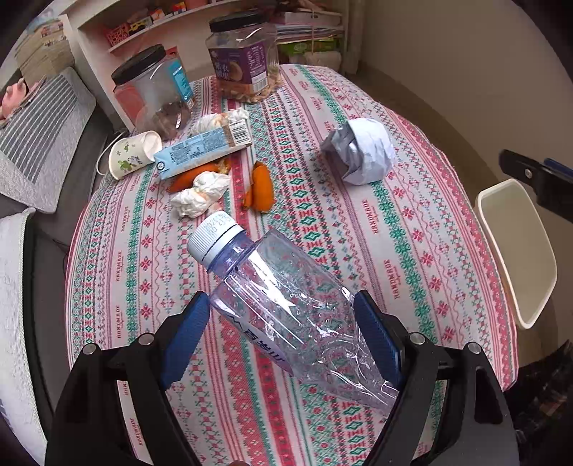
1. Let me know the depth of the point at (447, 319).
It's roughly 17.1 centimeters from the lens.
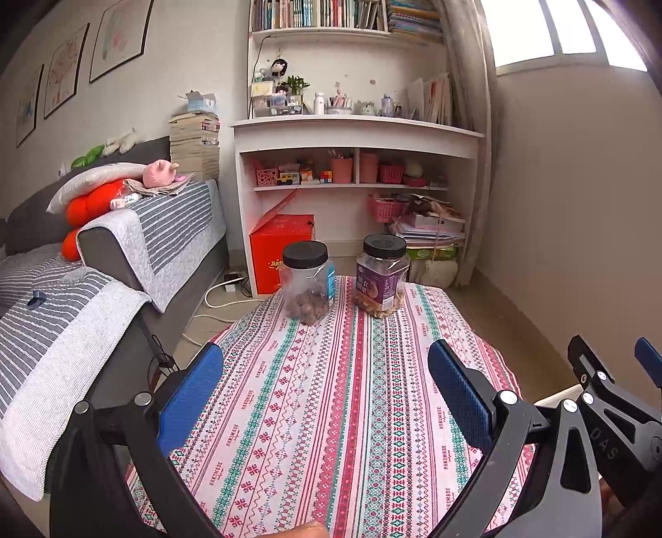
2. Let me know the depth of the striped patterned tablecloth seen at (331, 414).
It's roughly 35.3 centimeters from the lens.
